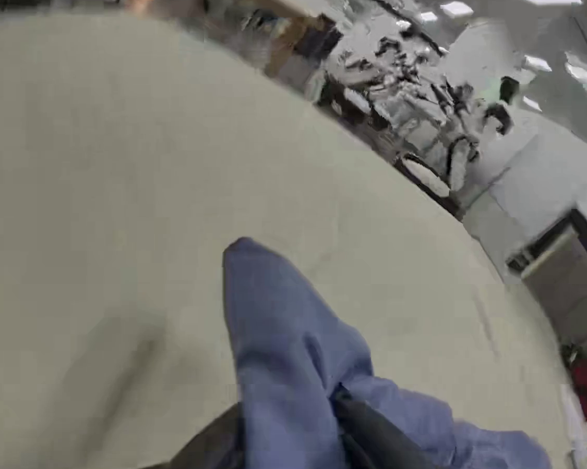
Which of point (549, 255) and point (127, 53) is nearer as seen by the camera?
point (127, 53)

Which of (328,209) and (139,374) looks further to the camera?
(328,209)

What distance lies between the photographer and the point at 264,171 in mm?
444

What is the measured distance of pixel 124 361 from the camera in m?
0.16

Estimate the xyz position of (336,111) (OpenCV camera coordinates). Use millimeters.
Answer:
(522, -1530, 3449)

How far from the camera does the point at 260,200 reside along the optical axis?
14.95 inches

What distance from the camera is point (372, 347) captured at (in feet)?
0.95

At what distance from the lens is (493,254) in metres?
2.59

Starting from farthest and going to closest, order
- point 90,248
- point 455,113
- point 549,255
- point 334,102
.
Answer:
point 334,102 → point 455,113 → point 549,255 → point 90,248

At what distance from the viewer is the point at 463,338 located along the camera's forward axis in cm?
41.3

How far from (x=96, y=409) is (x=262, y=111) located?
66.0cm

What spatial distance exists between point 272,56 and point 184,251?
1651 mm

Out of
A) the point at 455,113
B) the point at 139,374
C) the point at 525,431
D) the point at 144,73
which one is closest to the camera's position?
the point at 139,374

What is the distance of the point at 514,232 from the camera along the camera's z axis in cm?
242.9

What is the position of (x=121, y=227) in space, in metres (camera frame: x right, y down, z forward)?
(-0.150, -0.007, 0.232)

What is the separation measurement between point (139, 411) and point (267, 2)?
5.812 feet

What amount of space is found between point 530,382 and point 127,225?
757 mm

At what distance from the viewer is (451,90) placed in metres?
1.91

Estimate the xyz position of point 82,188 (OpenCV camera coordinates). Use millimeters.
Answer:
(-199, -46, 234)

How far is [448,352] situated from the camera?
0.36 m

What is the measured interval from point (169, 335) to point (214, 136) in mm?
338

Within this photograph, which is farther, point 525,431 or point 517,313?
point 517,313

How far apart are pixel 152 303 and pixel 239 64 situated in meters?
1.00
